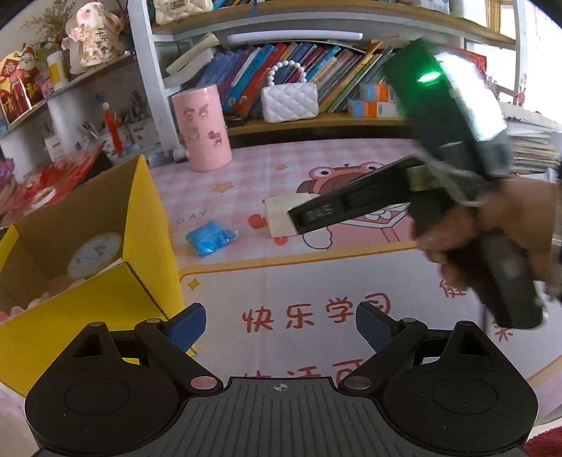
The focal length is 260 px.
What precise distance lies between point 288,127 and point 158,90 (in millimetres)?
309

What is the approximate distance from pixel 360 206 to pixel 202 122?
38.8 centimetres

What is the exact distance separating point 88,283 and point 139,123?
0.721 metres

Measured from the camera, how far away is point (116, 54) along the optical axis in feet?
1.356

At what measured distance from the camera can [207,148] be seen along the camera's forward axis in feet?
1.482

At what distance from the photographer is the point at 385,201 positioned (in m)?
0.132

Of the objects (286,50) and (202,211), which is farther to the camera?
(286,50)

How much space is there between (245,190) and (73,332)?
1.066 feet

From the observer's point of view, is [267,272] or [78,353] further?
[267,272]

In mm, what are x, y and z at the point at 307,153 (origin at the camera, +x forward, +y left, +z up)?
(493, -50, 176)

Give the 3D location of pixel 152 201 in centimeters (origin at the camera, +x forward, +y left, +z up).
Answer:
(27.1, 14.8, 4.7)

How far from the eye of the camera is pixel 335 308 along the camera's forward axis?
0.230 meters

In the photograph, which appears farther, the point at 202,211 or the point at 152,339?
the point at 202,211

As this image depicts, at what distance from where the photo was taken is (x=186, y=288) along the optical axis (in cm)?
26.5

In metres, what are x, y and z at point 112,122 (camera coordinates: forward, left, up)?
(0.500, 0.422, 0.299)

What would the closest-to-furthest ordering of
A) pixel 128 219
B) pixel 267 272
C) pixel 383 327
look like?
1. pixel 383 327
2. pixel 128 219
3. pixel 267 272

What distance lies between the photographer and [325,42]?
46.6 centimetres

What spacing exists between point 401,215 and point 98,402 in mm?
351

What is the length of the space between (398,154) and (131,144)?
73.5 centimetres

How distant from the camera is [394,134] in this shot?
55.0cm

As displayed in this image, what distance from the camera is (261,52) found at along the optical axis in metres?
0.488

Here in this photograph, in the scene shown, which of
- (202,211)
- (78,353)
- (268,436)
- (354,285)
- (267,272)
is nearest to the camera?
(268,436)

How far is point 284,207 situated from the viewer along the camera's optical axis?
289 mm
